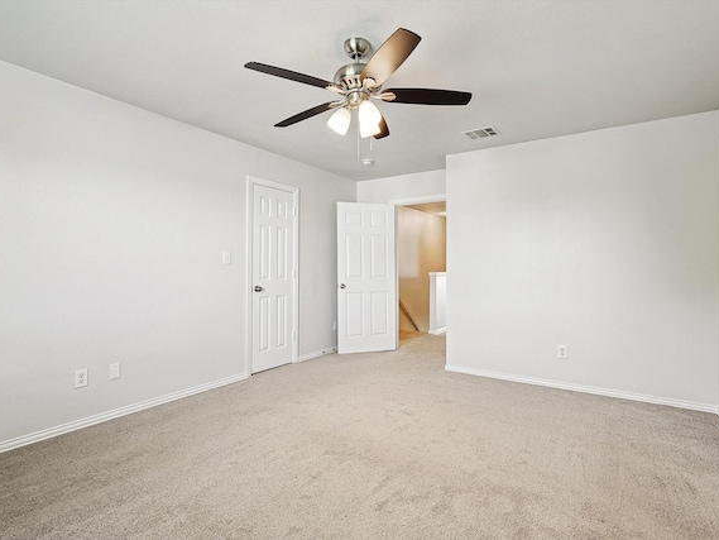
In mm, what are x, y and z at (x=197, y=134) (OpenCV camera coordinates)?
(-1493, -1252, 3519)

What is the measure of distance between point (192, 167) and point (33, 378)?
201 centimetres

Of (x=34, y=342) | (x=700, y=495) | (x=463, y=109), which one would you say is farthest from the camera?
(x=463, y=109)

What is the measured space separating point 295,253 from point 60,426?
8.69 feet

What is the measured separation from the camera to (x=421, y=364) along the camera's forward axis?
173 inches

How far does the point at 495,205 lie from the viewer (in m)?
3.90

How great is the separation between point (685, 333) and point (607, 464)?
64.8 inches

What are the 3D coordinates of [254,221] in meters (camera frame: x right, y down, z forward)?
(-1.12, -0.51, 4.05)

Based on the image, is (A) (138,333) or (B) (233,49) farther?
(A) (138,333)

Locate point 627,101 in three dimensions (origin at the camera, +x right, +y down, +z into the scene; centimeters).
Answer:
(204, -128, 279)

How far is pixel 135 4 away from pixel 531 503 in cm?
308

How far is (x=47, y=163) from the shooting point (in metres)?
2.58

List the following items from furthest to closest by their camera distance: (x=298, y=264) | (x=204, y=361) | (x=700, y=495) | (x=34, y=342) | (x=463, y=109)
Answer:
(x=298, y=264) → (x=204, y=361) → (x=463, y=109) → (x=34, y=342) → (x=700, y=495)

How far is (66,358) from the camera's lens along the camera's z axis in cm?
266

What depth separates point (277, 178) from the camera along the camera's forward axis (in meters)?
4.33

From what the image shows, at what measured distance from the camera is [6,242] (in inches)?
94.8

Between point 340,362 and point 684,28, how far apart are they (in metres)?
4.04

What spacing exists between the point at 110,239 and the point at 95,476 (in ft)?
5.37

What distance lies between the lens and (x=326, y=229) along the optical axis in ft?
16.7

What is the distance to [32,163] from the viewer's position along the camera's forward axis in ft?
8.24

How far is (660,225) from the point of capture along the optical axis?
10.2 feet

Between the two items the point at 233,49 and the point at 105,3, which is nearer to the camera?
the point at 105,3

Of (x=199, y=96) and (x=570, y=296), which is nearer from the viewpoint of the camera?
(x=199, y=96)
